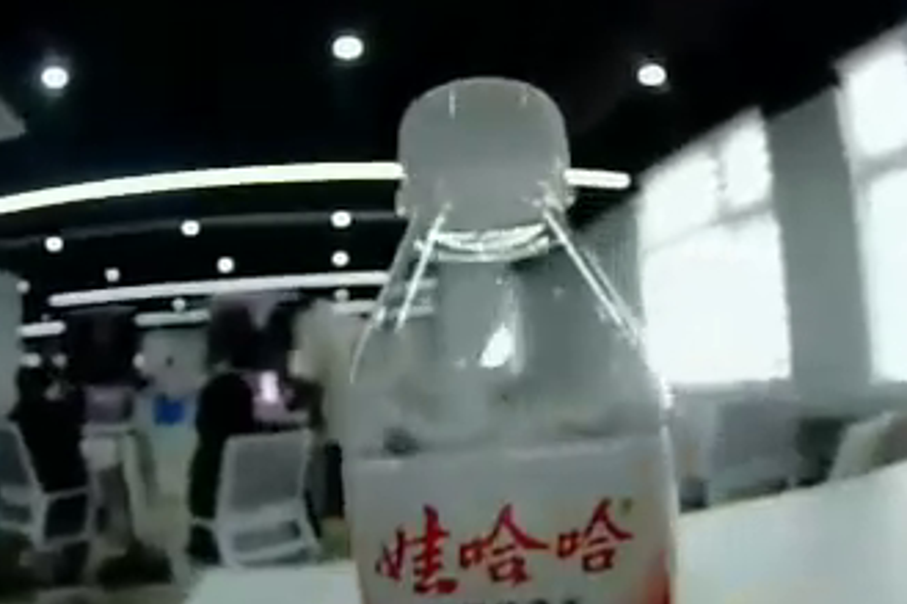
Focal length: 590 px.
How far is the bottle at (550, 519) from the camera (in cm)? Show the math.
Physical size ≈ 4.7 cm
Edges: (352, 532), (674, 511)
Size in pixels = √((674 - 352)² + (532 - 511)²) = 323 px
Distance = focal length · physical size / size in pixels = 590 · 4.7 / 323 = 8.6 cm
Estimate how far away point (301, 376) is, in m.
2.57
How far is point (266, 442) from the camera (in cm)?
211.6
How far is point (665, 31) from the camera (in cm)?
286.8
